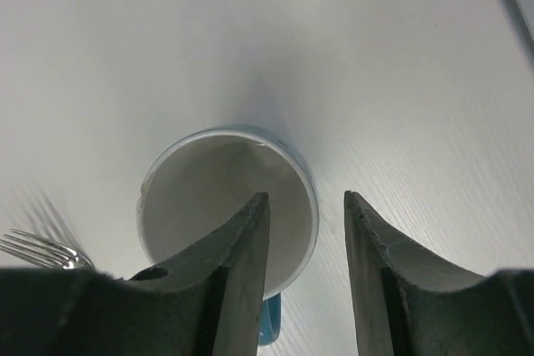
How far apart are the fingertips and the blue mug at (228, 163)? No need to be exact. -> I'd put it at 13 cm.
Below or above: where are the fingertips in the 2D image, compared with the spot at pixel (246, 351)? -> In the 2D image, the fingertips are above the spot at pixel (246, 351).
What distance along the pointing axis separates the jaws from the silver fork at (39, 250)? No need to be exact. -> 4 cm.
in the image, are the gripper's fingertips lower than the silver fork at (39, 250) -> No.
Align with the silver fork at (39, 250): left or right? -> For the silver fork at (39, 250), it's left.
